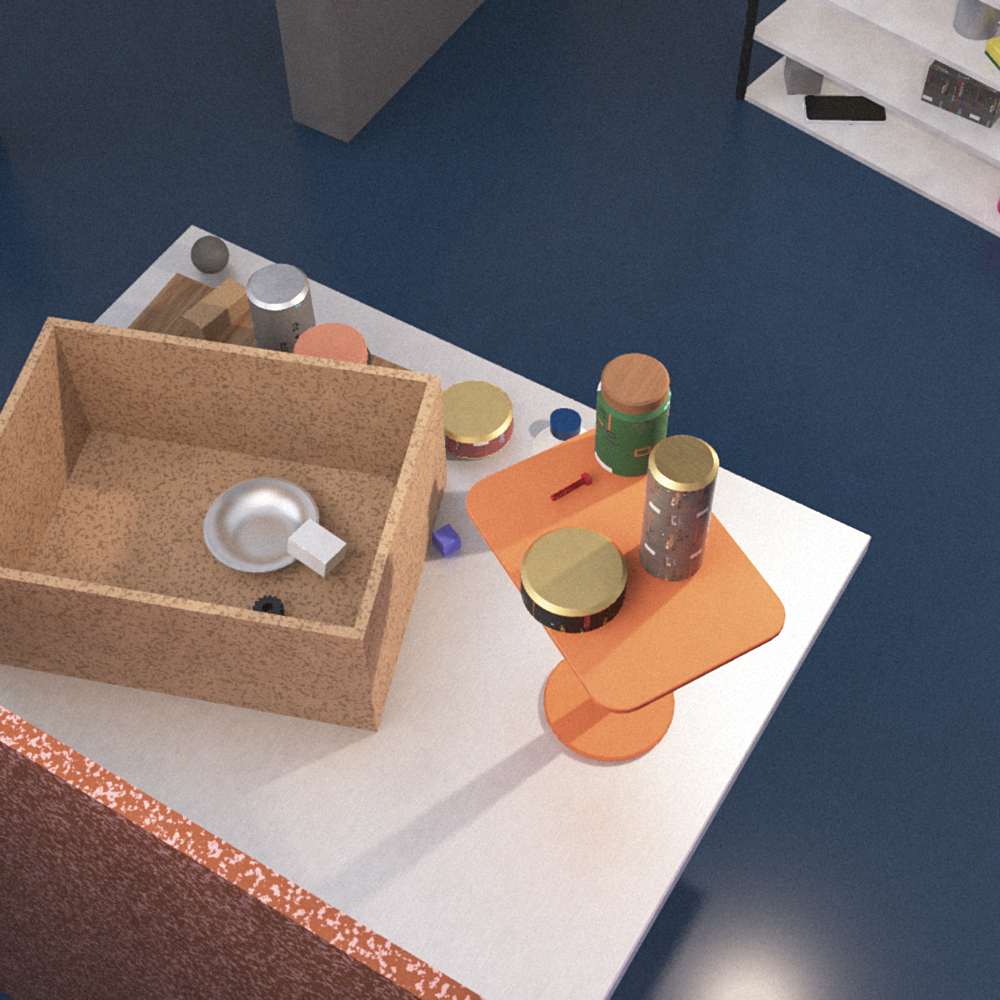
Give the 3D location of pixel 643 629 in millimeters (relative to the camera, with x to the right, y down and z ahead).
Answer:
(114, 103, 1285)

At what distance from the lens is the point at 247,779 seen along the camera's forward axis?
1.494 meters

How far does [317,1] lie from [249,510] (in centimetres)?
137.1

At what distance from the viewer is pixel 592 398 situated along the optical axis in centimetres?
261.3

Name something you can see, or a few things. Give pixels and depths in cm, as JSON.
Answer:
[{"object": "bowl", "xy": [257, 523], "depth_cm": 165.2}, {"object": "cube", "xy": [446, 540], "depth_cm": 162.1}]

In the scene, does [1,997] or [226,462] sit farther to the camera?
[1,997]

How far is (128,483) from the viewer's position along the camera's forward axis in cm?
168.9

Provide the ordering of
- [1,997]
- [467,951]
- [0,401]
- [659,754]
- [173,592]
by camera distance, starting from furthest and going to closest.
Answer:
[0,401] > [1,997] > [173,592] > [659,754] > [467,951]

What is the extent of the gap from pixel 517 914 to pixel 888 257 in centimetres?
171.1

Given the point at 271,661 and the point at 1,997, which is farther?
the point at 1,997

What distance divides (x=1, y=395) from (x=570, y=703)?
57.47 inches

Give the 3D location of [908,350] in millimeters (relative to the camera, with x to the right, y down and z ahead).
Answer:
(675, -247, 2664)

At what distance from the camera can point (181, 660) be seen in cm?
148.3

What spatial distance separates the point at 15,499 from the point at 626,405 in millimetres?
641

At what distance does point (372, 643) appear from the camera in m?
1.427

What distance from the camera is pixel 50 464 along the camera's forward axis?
164.0cm

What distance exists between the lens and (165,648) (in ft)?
4.821

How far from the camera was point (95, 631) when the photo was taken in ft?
4.825
